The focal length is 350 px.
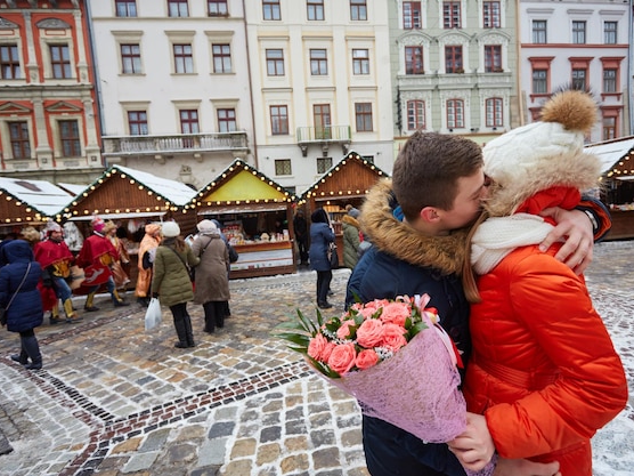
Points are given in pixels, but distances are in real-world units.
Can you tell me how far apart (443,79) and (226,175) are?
17.4 meters

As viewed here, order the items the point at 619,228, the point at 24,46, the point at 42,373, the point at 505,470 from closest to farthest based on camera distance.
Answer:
the point at 505,470
the point at 42,373
the point at 619,228
the point at 24,46

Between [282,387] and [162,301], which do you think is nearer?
[282,387]

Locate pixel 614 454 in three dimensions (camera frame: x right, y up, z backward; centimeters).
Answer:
(216, -157, -249)

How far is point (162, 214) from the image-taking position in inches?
408

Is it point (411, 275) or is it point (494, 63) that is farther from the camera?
point (494, 63)

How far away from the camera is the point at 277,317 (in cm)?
660

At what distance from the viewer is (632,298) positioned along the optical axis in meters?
5.98

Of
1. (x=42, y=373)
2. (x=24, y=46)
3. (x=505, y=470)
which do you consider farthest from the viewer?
(x=24, y=46)

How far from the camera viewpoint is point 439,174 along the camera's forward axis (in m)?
1.10

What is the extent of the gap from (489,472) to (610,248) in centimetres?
1355

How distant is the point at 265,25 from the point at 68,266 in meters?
18.7

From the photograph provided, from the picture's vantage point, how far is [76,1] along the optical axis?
19.7 meters

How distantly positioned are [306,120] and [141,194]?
1333cm

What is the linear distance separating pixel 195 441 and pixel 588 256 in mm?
3264

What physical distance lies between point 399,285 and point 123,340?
618cm

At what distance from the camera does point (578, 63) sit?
22848 millimetres

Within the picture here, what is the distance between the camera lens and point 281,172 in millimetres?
21791

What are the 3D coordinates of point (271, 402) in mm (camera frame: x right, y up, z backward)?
(-457, -1680, -3646)

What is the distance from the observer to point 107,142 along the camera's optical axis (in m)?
19.9

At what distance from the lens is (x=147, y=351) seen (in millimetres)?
5437

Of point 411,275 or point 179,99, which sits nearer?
point 411,275

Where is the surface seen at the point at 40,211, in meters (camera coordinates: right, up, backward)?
(-7.30, 0.69, -9.67)
